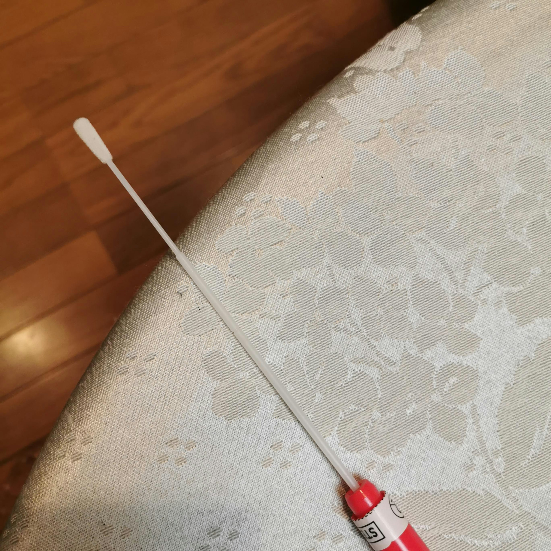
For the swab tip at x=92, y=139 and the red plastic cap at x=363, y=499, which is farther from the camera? swab tip
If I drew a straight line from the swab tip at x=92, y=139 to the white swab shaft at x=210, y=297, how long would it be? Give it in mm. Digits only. 71
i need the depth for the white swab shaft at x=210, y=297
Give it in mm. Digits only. 177
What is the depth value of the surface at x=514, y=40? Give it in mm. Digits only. 181
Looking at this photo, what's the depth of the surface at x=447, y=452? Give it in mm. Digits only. 175
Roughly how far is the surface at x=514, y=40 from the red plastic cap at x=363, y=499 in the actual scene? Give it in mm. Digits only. 139
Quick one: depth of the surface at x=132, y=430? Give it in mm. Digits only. 172
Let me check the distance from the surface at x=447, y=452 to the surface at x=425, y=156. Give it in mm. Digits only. 87
